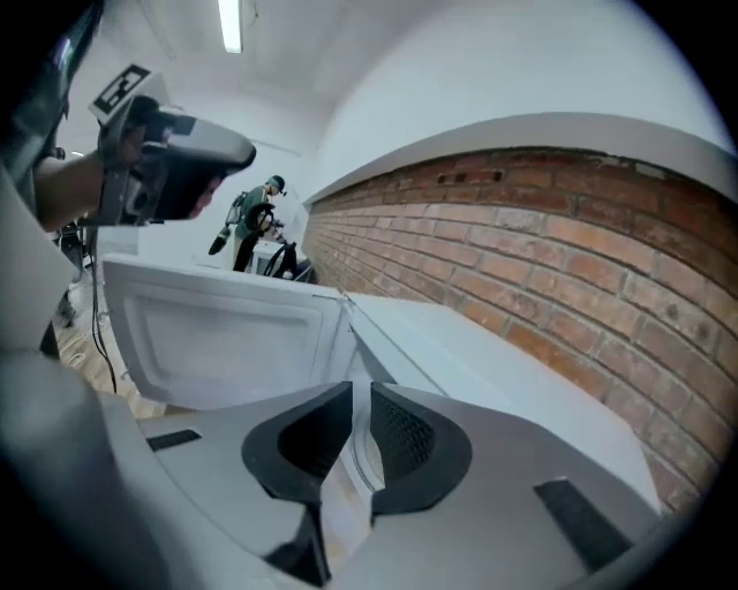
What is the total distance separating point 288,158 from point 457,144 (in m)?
2.621

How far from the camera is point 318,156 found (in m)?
1.874

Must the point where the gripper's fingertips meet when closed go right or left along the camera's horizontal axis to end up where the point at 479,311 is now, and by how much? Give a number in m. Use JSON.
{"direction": "right", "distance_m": 0.279}

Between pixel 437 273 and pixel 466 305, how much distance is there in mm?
133

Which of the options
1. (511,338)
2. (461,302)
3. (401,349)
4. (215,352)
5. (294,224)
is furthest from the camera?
(294,224)

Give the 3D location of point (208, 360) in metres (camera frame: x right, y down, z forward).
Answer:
(-0.214, 0.087, 0.180)

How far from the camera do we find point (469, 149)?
35.0 centimetres

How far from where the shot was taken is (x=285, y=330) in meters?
0.207

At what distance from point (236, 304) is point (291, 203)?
2.671 meters

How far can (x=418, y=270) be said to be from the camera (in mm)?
562

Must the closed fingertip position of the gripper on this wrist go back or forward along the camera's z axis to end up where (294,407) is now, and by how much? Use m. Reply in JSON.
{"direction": "back", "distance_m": 0.036}

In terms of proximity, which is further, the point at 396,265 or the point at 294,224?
the point at 294,224

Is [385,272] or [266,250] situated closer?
[385,272]

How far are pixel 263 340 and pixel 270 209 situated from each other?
93.7cm

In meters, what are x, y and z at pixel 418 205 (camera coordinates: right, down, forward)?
(0.190, -0.333, 0.586)

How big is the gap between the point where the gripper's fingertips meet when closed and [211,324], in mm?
188

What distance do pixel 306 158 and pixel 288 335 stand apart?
9.577 ft

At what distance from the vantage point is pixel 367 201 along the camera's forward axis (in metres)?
0.921

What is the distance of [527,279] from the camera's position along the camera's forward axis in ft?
0.948

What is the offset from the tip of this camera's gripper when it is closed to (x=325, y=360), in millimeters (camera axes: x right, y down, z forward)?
(-54, 43, 143)

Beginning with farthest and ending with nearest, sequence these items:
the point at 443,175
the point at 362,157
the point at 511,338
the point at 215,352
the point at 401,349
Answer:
the point at 362,157, the point at 443,175, the point at 511,338, the point at 215,352, the point at 401,349

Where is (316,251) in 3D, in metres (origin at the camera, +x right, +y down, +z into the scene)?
(-0.500, -0.444, 1.687)

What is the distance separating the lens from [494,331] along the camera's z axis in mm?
341

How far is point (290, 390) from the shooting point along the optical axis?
0.247 metres

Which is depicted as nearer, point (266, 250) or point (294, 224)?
point (266, 250)

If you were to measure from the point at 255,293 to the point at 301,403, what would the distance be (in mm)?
146

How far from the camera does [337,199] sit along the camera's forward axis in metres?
1.381
